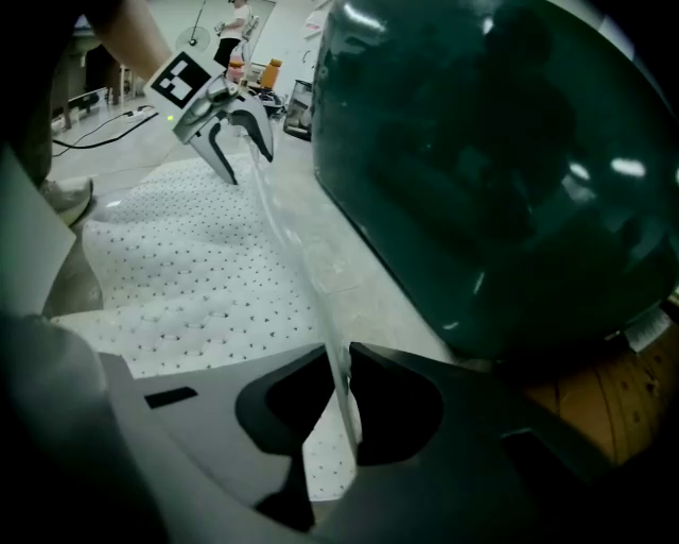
distant one of point column 382, row 324, point column 284, row 181 - Point column 284, row 181
point column 260, row 145 camera range - 20.2 cm
est. distance point column 284, row 181 to point column 310, row 136 - 57.8 cm
3D distance between point column 380, row 340 and point column 382, row 324 - 3.1 cm
which farther point column 380, row 340 or point column 303, row 252 - Point column 303, row 252
point column 302, row 267 range from camera - 26.9 cm
camera depth of point column 310, row 136 - 74.9 cm
Euclidean point column 260, row 145–point column 303, row 252 - 19.5 cm
